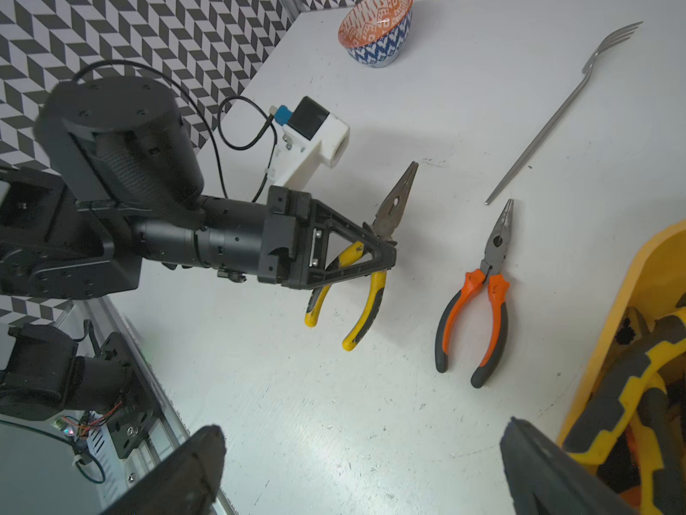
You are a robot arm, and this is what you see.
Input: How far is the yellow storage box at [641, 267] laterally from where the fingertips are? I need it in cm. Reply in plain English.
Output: Close to 17.8 cm right.
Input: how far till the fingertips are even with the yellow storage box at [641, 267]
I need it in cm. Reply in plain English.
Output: 9.6 cm forward.
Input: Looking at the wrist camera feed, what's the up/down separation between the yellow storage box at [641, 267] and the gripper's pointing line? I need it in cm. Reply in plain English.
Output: Looks like 1.2 cm up.
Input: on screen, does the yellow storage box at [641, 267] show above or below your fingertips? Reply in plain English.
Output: The yellow storage box at [641, 267] appears above the fingertips in the image.
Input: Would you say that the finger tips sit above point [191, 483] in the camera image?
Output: Yes.
